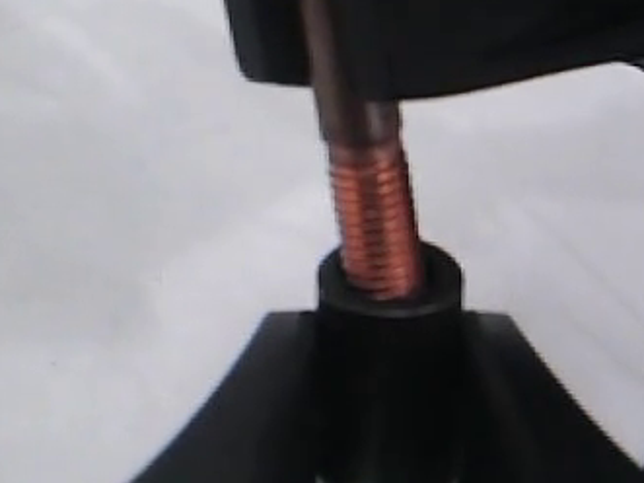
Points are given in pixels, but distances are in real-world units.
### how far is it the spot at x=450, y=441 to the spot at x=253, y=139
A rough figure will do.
30 centimeters

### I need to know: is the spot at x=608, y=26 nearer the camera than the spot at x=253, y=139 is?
yes

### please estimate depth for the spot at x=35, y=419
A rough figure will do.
27 centimeters

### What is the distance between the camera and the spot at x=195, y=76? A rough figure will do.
42 centimeters

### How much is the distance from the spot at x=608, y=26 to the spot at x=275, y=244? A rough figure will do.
26 centimeters

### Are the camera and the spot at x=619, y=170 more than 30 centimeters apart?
yes

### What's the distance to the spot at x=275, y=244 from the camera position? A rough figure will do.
36 centimeters

